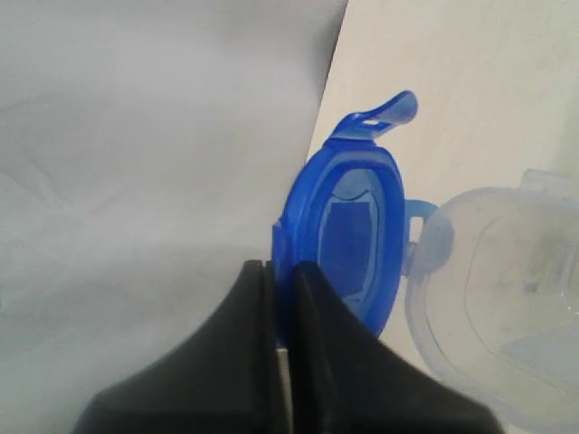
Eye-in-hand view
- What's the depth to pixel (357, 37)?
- It's about 448 mm away.
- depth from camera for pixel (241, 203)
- The camera is 464 mm from pixel (241, 203).
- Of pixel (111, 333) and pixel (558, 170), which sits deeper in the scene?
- That's pixel (111, 333).
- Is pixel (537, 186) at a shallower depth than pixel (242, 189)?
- Yes
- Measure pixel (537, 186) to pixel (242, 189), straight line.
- 266 mm or so.
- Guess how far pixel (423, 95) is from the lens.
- Roughly 384 mm from the viewpoint.
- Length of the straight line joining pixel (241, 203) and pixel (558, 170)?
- Just about 283 mm.
